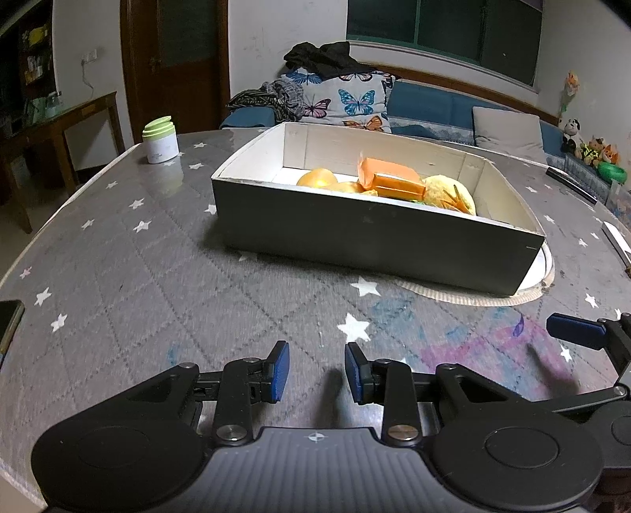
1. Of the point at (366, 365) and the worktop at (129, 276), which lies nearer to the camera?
point at (366, 365)
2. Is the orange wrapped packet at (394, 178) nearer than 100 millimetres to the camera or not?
No.
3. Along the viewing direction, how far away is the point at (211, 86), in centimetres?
160.7
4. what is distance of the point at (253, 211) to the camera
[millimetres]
215
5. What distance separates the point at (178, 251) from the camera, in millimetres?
249
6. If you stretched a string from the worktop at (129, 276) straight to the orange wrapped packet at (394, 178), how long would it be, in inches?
9.7
